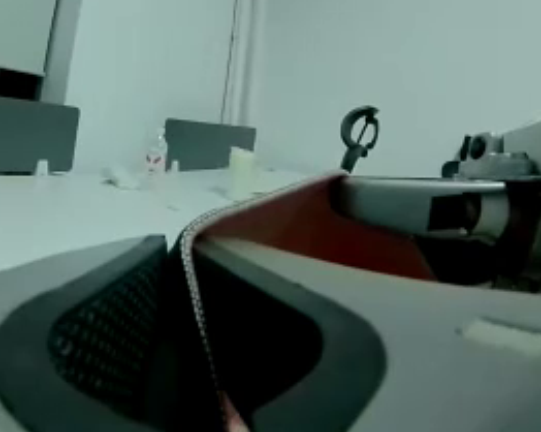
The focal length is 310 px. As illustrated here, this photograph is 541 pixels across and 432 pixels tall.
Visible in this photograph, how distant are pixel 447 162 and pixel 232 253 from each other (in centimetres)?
181.1

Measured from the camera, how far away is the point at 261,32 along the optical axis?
1834 mm

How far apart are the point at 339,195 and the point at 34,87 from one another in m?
1.306

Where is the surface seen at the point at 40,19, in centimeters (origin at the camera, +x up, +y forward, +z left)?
(70.6, 80.9, 87.4)

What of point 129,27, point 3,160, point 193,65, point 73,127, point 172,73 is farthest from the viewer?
point 193,65

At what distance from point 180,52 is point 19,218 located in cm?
113.9

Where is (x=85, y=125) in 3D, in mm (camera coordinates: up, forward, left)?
(302, 995, 679)

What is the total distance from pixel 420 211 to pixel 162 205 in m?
0.848

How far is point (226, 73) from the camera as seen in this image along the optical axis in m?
1.731

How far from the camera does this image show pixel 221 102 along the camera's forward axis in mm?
1774

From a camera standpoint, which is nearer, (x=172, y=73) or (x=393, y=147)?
(x=172, y=73)

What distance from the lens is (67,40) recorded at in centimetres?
84.0

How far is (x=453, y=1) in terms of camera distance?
1.493 metres

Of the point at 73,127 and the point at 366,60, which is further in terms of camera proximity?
the point at 366,60

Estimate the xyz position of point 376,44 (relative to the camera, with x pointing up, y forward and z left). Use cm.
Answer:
(94.5, 170.9, -68.8)

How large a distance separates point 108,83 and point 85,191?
0.480 metres

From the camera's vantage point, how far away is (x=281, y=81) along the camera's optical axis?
195.6cm

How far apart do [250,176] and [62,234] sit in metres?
0.702

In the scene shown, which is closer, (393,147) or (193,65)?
(193,65)

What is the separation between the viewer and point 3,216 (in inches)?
21.15

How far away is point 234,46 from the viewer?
170.9cm

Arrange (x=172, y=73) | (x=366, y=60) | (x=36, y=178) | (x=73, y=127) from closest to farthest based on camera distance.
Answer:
(x=36, y=178) < (x=73, y=127) < (x=172, y=73) < (x=366, y=60)

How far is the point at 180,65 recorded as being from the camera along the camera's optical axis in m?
1.362
